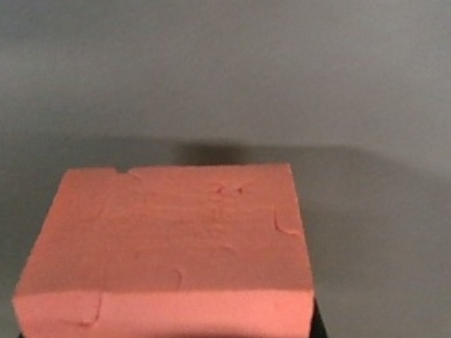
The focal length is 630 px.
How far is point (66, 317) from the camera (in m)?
0.123
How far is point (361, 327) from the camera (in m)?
0.219
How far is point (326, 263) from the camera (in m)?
0.214
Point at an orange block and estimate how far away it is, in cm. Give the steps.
Pixel: (163, 293)
Endpoints: (22, 329), (310, 322)
Apparent size = √((310 − 22)² + (329 − 322)²) = 288 px
Actual size ≈ 5.8 cm
Distance from the camera = focal length × actual size / apparent size = 630 × 5.8 / 288 = 12.7 cm
